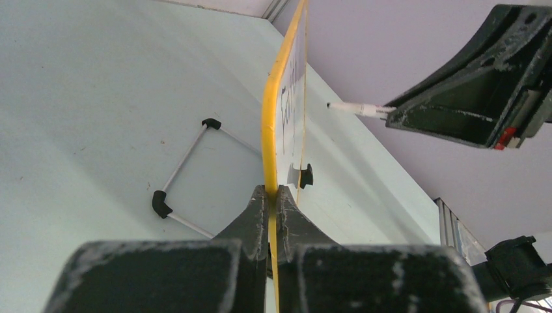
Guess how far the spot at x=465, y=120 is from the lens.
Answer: The range from the camera to the spot at x=465, y=120 is 22.6 centimeters.
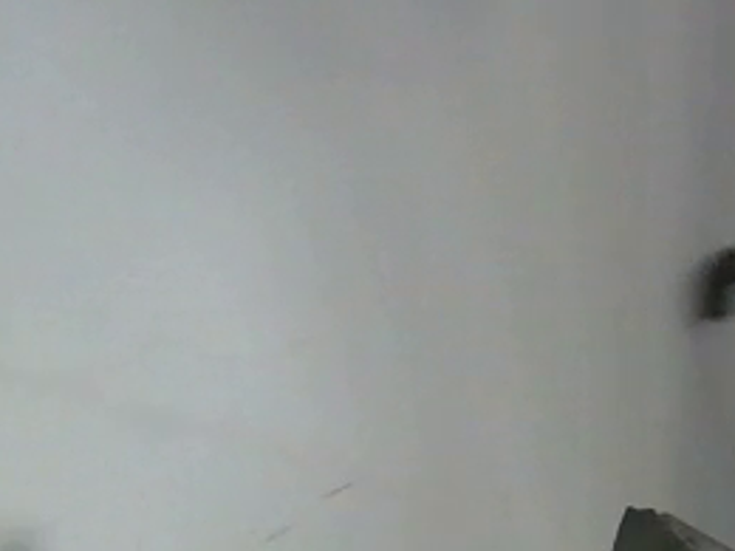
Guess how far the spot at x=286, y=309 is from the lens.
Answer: The range from the camera to the spot at x=286, y=309 is 31.1 centimeters.
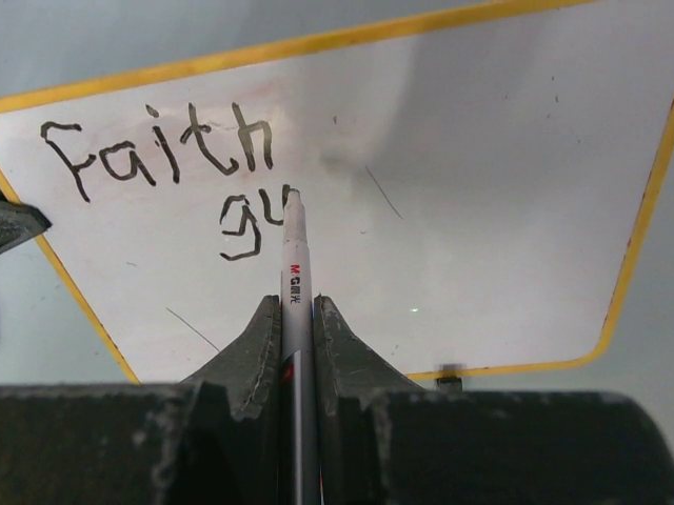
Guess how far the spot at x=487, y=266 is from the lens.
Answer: The range from the camera to the spot at x=487, y=266 is 23.4 centimeters.
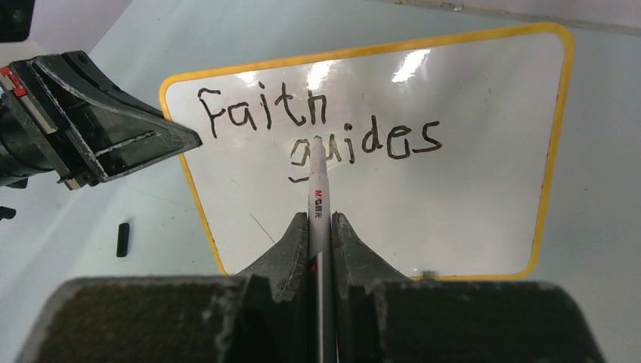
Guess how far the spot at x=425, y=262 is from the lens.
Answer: The range from the camera to the spot at x=425, y=262 is 28.9 centimeters.
